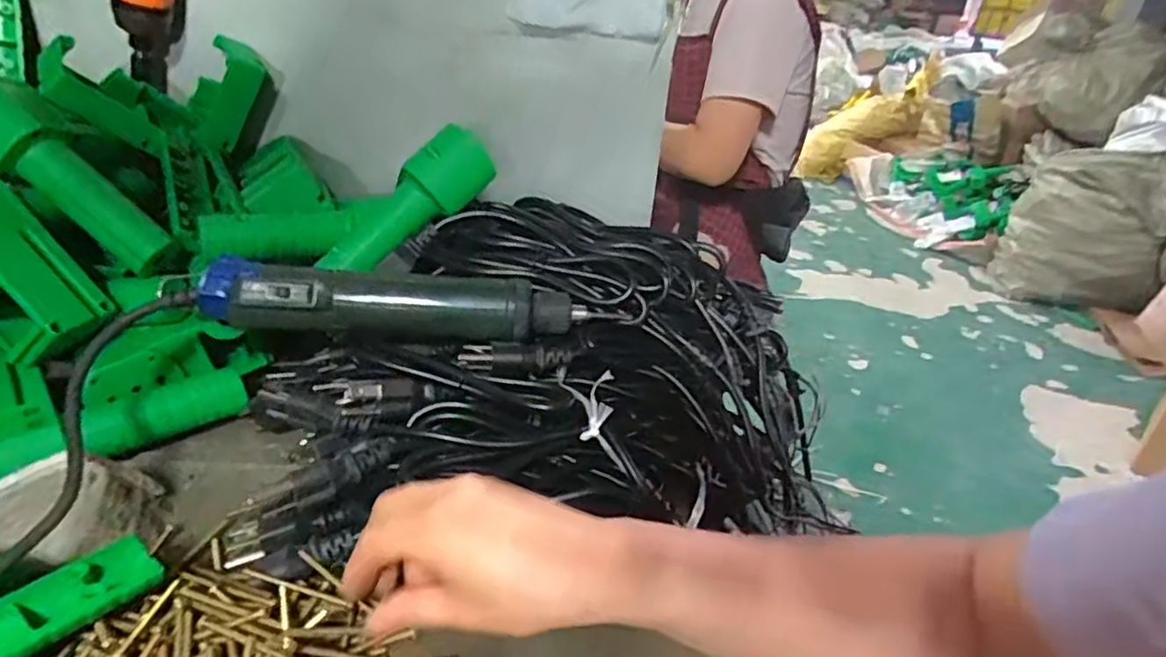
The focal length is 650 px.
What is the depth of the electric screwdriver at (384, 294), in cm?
41.5
